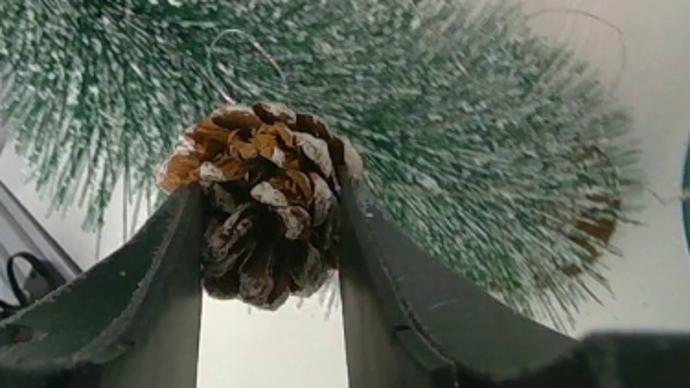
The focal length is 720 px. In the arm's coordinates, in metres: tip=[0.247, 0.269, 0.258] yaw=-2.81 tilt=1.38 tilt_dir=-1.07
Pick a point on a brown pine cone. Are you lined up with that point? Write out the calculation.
Brown pine cone: at (267, 203)
Spot straight below the gripper: (273, 201)
Error right in the picture ≈ 0.007 m
Error up in the picture ≈ -0.004 m
Picture right, in the arm's axes = (cos(yaw), sin(yaw)) = (cos(-2.81), sin(-2.81)) = (-0.946, -0.326)
Picture up, in the arm's axes = (-sin(yaw), cos(yaw)) = (0.326, -0.946)
Move = error right · picture right + error up · picture up = 0.007 · (-0.946, -0.326) + (-0.004) · (0.326, -0.946) = (-0.008, 0.002) m
Goal = tip + move = (0.247, 0.269) + (-0.008, 0.002) = (0.239, 0.271) m
Length of the move = √((-0.008)² + 0.002²) = 0.008 m
Lined up (within 0.02 m)? 0.008 < 0.02, so yes
